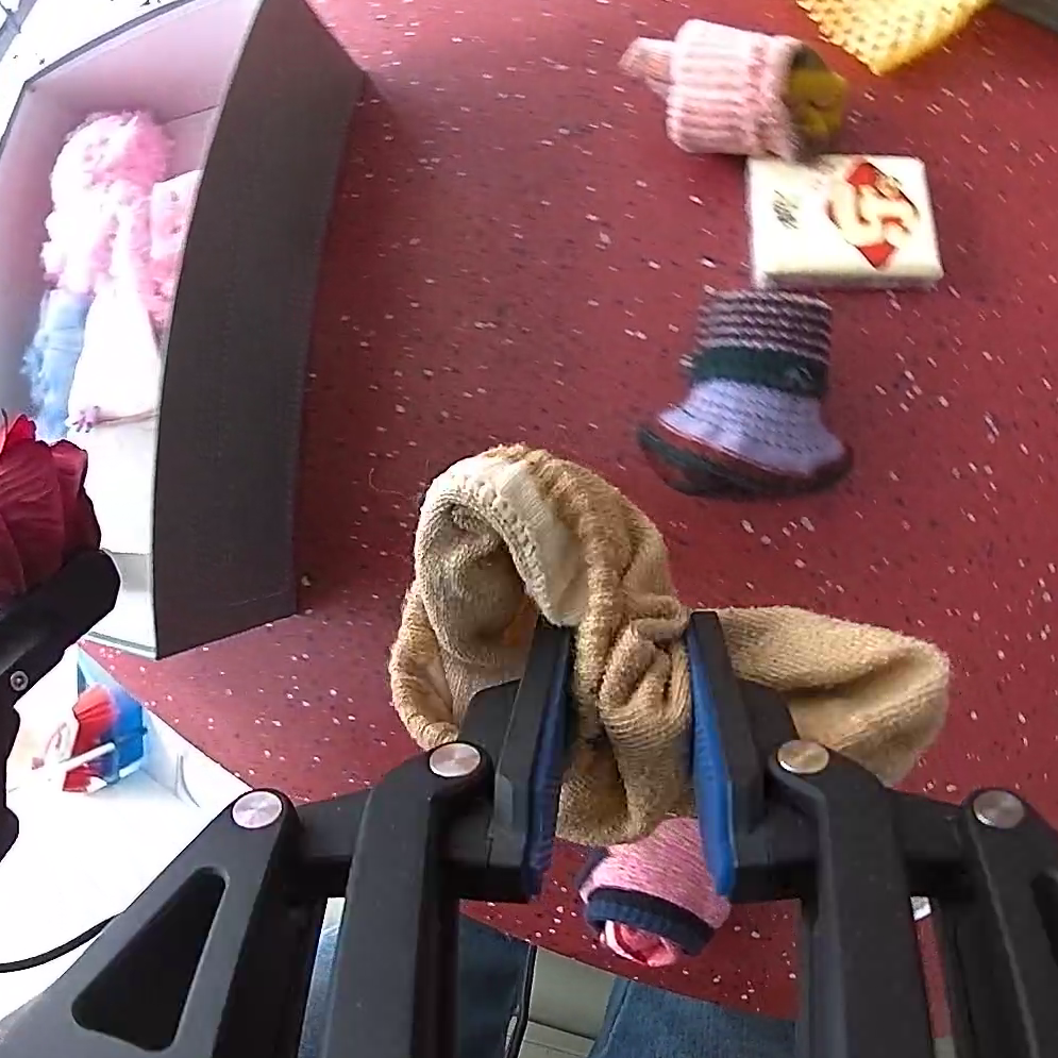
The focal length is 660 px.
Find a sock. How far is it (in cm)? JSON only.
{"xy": [746, 429], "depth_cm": 20.8}
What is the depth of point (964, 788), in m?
0.240
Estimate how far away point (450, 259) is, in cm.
26.9
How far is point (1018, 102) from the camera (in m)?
0.242
